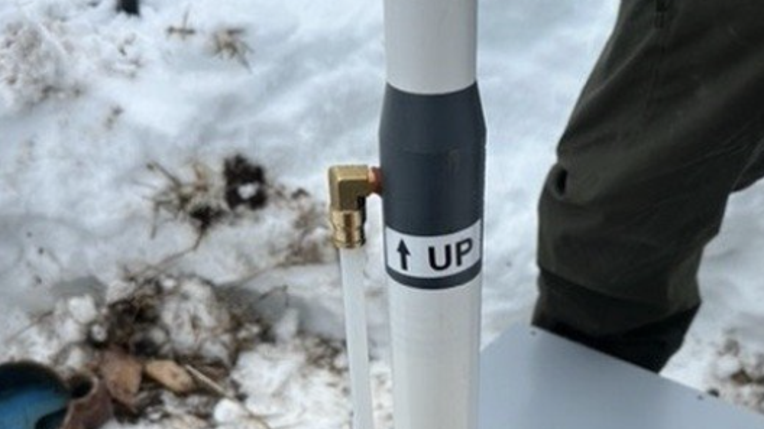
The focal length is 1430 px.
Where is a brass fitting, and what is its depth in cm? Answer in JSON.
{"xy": [350, 202], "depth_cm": 75.6}
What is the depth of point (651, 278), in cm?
130.9
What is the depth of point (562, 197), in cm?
128.2
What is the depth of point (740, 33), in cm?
108.0
